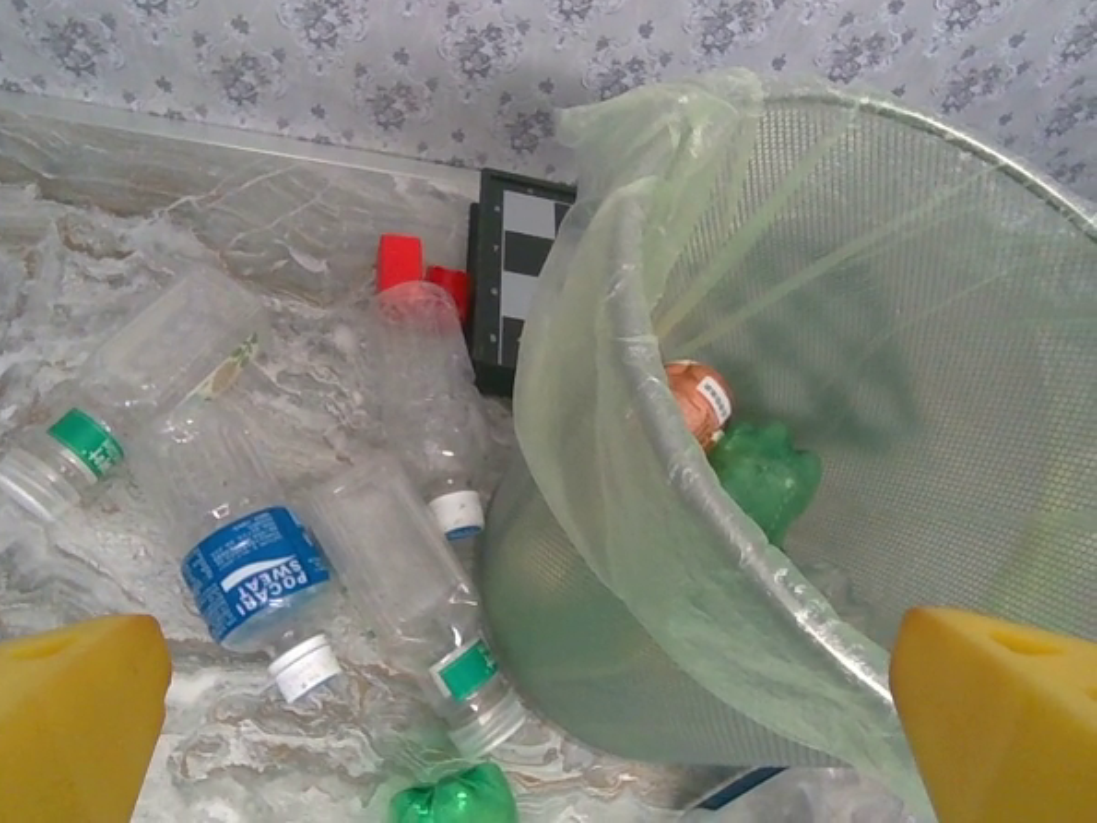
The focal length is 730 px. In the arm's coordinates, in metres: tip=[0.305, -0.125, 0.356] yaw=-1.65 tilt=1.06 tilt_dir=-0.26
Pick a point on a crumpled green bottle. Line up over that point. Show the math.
Crumpled green bottle: at (766, 473)
Going straight down, the gripper lands at: (327, 806)
Error right in the image ≈ 0.212 m
Error up in the image ≈ 0.162 m
Image right, in the arm's axes = (cos(yaw), sin(yaw)) = (cos(-1.65), sin(-1.65)) = (-0.079, -0.997)
Image up, in the arm's axes = (-sin(yaw), cos(yaw)) = (0.997, -0.079)
Move = error right × image right + error up × image up = 0.212 × (-0.079, -0.997) + 0.162 × (0.997, -0.079) = (0.145, -0.224) m
Target = tip + move = (0.305, -0.125) + (0.145, -0.224) = (0.450, -0.349) m
Length of the move = √(0.145² + (-0.224)²) = 0.267 m
Lined up already (within 0.02 m)? 0.267 ≥ 0.02, so no
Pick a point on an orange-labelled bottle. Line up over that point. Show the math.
Orange-labelled bottle: at (701, 399)
Going straight down, the gripper lands at: (327, 806)
Error right in the image ≈ 0.174 m
Error up in the image ≈ 0.201 m
Image right, in the arm's axes = (cos(yaw), sin(yaw)) = (cos(-1.65), sin(-1.65)) = (-0.079, -0.997)
Image up, in the arm's axes = (-sin(yaw), cos(yaw)) = (0.997, -0.079)
Move = error right × image right + error up × image up = 0.174 × (-0.079, -0.997) + 0.201 × (0.997, -0.079) = (0.187, -0.189) m
Target = tip + move = (0.305, -0.125) + (0.187, -0.189) = (0.492, -0.314) m
Length of the move = √(0.187² + (-0.189)²) = 0.266 m
Lined up already (within 0.02 m)? 0.266 ≥ 0.02, so no
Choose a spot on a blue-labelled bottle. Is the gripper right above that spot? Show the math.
Blue-labelled bottle: at (249, 574)
Going straight down, the gripper lands at: (327, 806)
Error right in the image ≈ -0.055 m
Error up in the image ≈ 0.093 m
Image right, in the arm's axes = (cos(yaw), sin(yaw)) = (cos(-1.65), sin(-1.65)) = (-0.079, -0.997)
Image up, in the arm's axes = (-sin(yaw), cos(yaw)) = (0.997, -0.079)
Move = error right × image right + error up × image up = -0.055 × (-0.079, -0.997) + 0.093 × (0.997, -0.079) = (0.097, 0.047) m
Target = tip + move = (0.305, -0.125) + (0.097, 0.047) = (0.402, -0.078) m
Length of the move = √(0.097² + 0.047²) = 0.108 m
Lined up (within 0.02 m)? 0.108 ≥ 0.02, so no
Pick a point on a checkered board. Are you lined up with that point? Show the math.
Checkered board: at (517, 279)
Going straight down, the gripper lands at: (327, 806)
Error right in the image ≈ 0.082 m
Error up in the image ≈ 0.328 m
Image right, in the arm's axes = (cos(yaw), sin(yaw)) = (cos(-1.65), sin(-1.65)) = (-0.079, -0.997)
Image up, in the arm's axes = (-sin(yaw), cos(yaw)) = (0.997, -0.079)
Move = error right × image right + error up × image up = 0.082 × (-0.079, -0.997) + 0.328 × (0.997, -0.079) = (0.321, -0.108) m
Target = tip + move = (0.305, -0.125) + (0.321, -0.108) = (0.626, -0.233) m
Length of the move = √(0.321² + (-0.108)²) = 0.339 m
Lined up (within 0.02 m)? 0.339 ≥ 0.02, so no
